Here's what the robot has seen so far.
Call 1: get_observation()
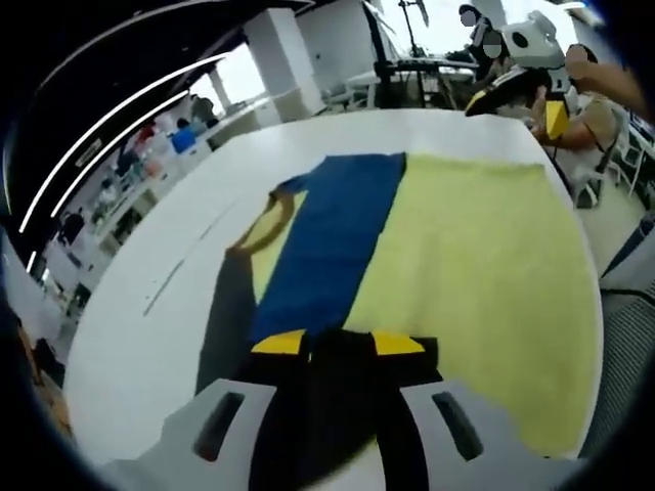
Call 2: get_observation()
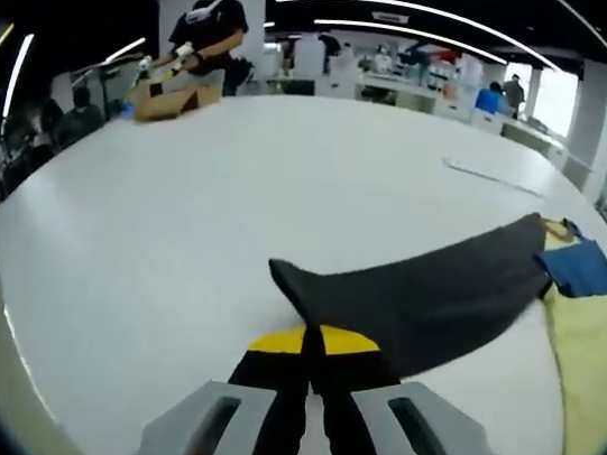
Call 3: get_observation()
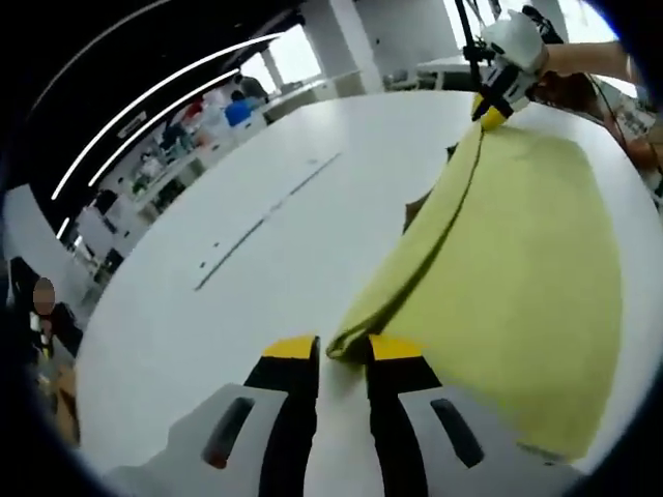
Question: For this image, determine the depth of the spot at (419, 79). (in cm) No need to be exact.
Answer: About 179 centimeters.

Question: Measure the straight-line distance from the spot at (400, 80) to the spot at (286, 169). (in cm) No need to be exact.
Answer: About 302 centimeters.

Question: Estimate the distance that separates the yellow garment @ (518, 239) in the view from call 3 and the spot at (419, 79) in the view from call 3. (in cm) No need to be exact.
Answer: About 255 centimeters.

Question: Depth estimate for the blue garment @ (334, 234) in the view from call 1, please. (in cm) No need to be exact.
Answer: About 23 centimeters.

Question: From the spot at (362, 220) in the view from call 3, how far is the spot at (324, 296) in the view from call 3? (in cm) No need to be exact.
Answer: About 8 centimeters.

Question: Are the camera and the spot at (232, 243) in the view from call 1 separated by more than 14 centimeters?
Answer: Yep.

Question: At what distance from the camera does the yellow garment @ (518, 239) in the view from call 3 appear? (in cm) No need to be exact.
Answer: About 13 centimeters.

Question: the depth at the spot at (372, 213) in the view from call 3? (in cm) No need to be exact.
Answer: About 21 centimeters.

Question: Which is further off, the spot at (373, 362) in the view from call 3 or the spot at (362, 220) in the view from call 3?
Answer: The spot at (362, 220) in the view from call 3.

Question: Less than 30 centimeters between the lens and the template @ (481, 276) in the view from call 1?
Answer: Yep.

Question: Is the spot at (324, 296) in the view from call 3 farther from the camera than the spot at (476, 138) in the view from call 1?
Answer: Nope.

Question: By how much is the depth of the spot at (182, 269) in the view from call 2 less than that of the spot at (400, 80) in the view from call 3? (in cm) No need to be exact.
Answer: 210 centimeters.

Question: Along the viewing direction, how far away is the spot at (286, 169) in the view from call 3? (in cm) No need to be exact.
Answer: About 35 centimeters.

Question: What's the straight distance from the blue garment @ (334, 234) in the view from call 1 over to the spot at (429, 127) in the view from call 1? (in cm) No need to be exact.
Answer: About 34 centimeters.

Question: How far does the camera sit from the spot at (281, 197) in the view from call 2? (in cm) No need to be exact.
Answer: About 31 centimeters.

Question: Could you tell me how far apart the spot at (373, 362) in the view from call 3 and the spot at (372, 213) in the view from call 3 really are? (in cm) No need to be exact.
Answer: About 15 centimeters.

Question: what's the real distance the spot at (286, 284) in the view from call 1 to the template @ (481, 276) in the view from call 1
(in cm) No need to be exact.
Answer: About 18 centimeters.

